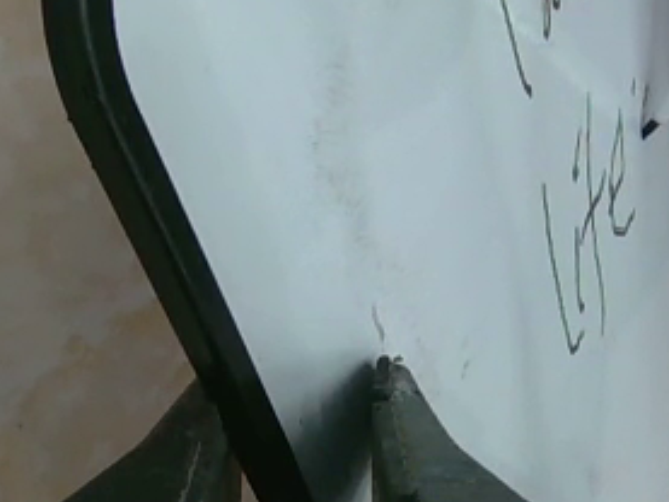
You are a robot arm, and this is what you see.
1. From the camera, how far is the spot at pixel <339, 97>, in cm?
13.3 cm.
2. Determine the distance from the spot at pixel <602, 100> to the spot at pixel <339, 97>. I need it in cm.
13.3 cm.
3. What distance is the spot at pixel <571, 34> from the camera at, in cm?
22.2 cm.
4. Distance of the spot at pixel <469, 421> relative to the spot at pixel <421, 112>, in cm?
6.0 cm.
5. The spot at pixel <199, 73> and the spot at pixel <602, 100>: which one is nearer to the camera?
The spot at pixel <199, 73>.
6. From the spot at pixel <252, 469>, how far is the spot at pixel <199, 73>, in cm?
5.1 cm.
